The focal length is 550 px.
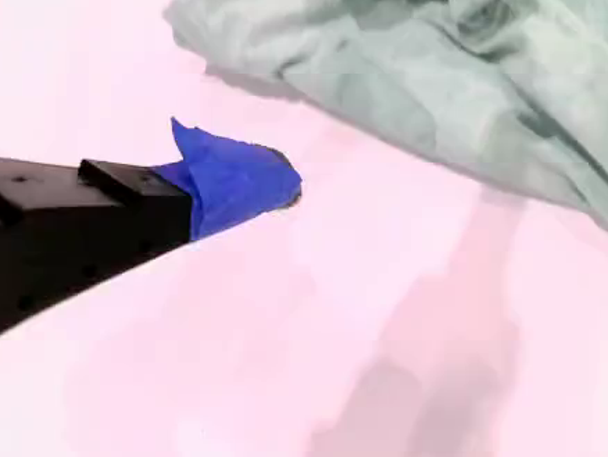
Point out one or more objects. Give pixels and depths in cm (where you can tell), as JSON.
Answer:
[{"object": "tshirt", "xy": [492, 28]}, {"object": "table", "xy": [353, 402], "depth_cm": 16.7}]

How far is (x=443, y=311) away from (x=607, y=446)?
0.165 feet

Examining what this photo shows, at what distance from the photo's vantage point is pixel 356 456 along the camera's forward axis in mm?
163

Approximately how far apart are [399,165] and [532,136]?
0.043 m

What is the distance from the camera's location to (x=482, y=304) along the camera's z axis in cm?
14.8

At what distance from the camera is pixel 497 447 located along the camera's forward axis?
0.455ft

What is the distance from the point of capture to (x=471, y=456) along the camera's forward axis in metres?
0.142

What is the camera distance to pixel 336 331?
0.176 m

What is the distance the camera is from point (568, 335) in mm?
134

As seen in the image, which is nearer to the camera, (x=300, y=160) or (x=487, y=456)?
(x=487, y=456)

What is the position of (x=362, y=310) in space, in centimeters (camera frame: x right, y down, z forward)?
(1.8, 2.6, 17.1)

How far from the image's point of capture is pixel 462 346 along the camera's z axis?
0.490 feet

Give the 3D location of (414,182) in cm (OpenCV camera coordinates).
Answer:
(3.4, -1.4, 16.8)

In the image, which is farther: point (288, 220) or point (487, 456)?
point (288, 220)

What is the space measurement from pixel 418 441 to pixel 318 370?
40 mm

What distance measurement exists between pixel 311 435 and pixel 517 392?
6.7 centimetres

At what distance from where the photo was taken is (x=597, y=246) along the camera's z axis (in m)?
0.132
